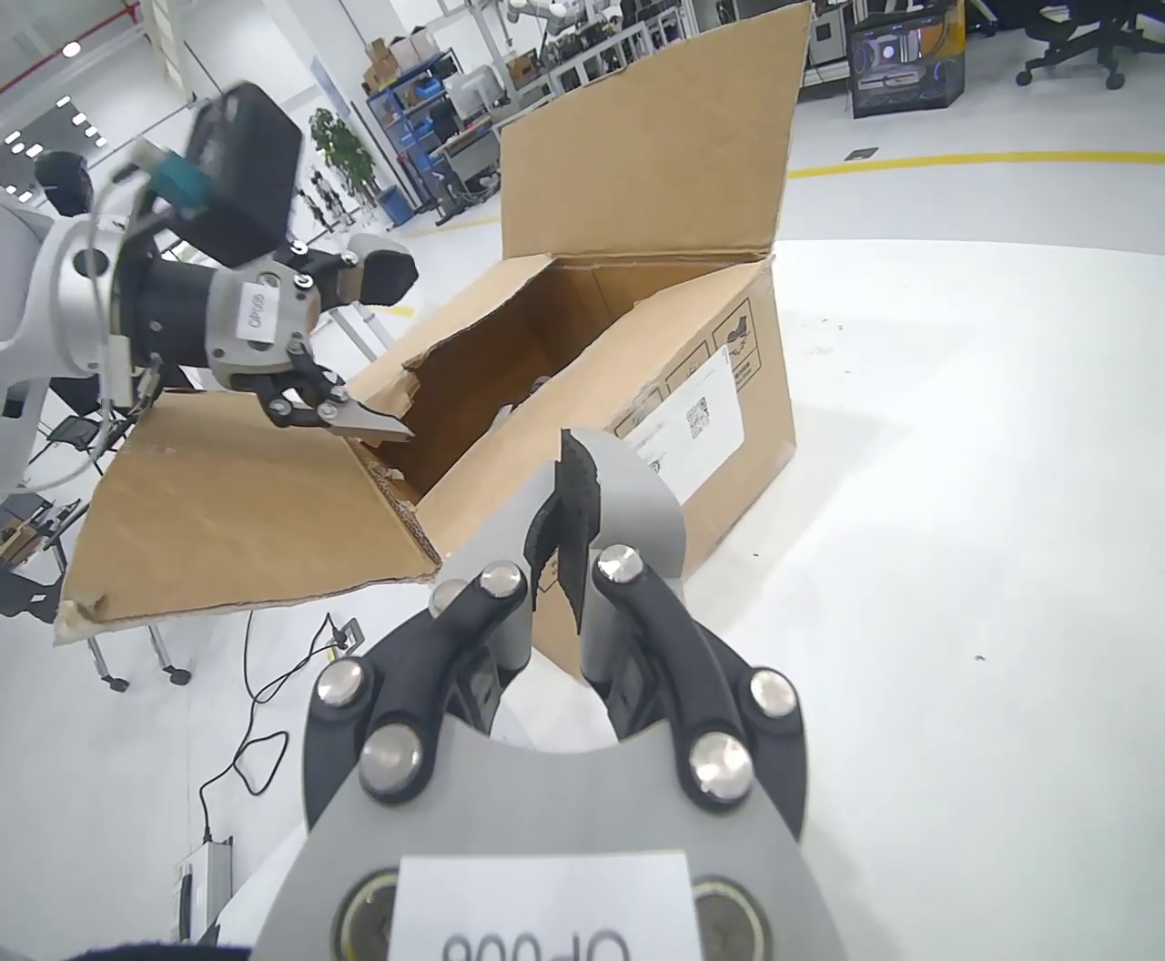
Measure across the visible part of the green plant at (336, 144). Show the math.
True size ≈ 129.2 cm
Endpoints: (314, 114), (376, 196)
Size in the image = √((376 − 314)² + (196 − 114)²) = 103 px
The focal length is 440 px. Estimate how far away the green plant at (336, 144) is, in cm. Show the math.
Depth = focal length × true size ÷ size in the image = 440 × 129.2 ÷ 103 = 551.9 cm
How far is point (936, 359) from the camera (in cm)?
32.6
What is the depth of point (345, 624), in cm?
133.7
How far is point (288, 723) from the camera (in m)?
1.20
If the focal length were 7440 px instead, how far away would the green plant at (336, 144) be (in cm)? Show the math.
Depth = focal length × true size ÷ size in the image = 7440 × 129.2 ÷ 103 = 9332.5 cm
